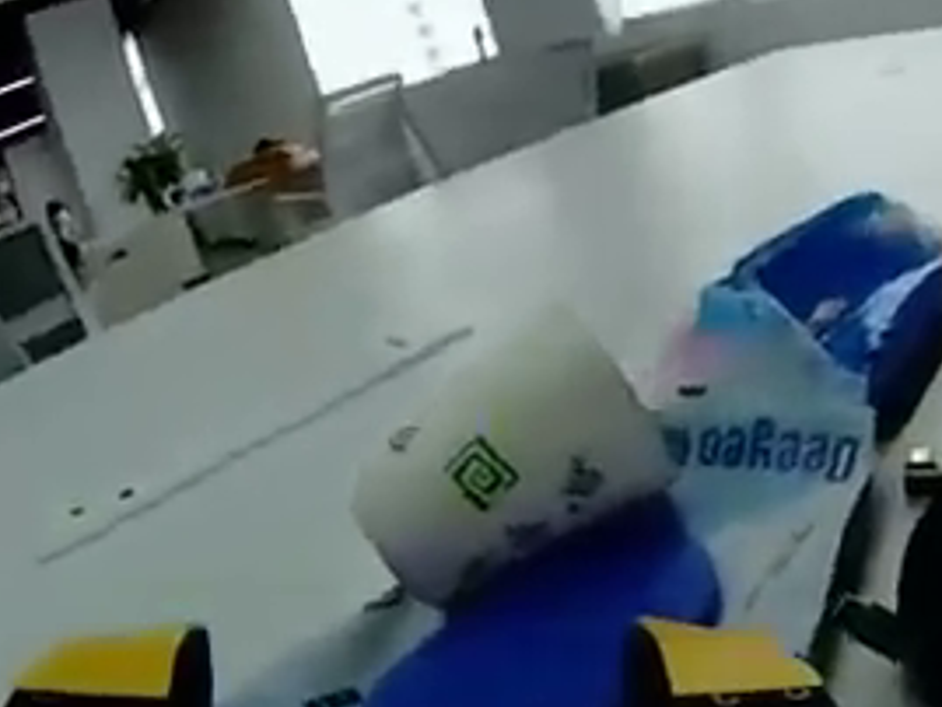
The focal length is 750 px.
Prompt: Okay, and how long is the paper cup at pixel (537,439)? A rough figure will do.
Response: 3 in

Prompt: Hey, how wide's the paper cup at pixel (537,439)? A rough figure will do.
Response: 2 in

Prompt: How far does the camera sit from the paper cup at pixel (537,439)? A rough figure will do.
Response: 8 in

